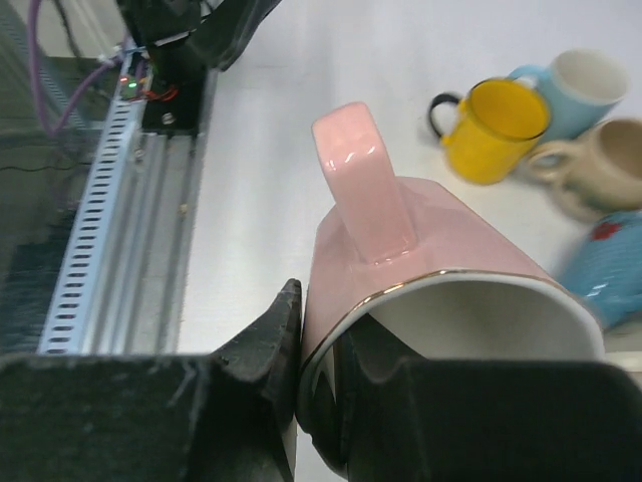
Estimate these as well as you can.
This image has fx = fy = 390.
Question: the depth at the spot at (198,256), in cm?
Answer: 41.1 cm.

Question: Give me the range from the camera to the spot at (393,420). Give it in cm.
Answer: I'd say 4.4 cm.

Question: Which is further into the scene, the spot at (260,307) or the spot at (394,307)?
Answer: It's the spot at (260,307).

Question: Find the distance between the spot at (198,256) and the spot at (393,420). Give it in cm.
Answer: Approximately 39.3 cm.

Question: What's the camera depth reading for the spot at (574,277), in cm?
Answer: Somewhere near 36.3 cm.

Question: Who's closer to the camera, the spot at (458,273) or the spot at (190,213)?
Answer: The spot at (458,273), it seems.

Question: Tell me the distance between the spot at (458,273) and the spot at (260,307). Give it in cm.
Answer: My estimate is 32.3 cm.

